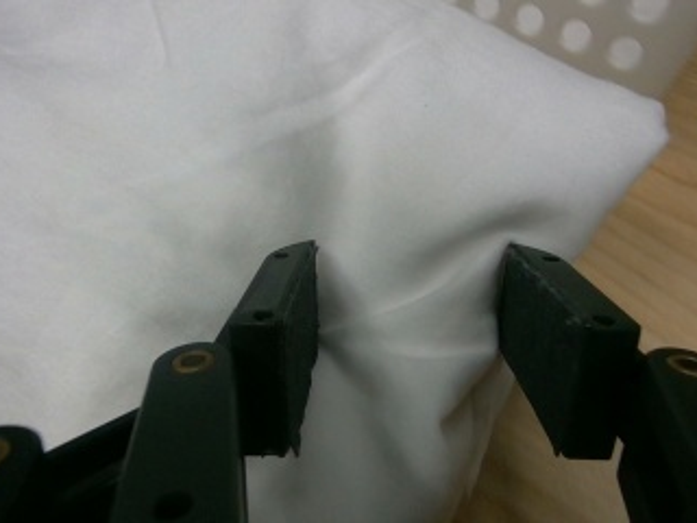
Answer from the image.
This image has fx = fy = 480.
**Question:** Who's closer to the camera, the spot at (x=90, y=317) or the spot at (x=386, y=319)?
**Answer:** spot at (x=386, y=319)

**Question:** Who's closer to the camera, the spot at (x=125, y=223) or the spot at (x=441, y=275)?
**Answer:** spot at (x=441, y=275)

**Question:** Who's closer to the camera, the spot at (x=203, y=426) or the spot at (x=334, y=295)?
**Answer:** spot at (x=203, y=426)

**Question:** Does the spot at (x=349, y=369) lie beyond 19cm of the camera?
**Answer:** no

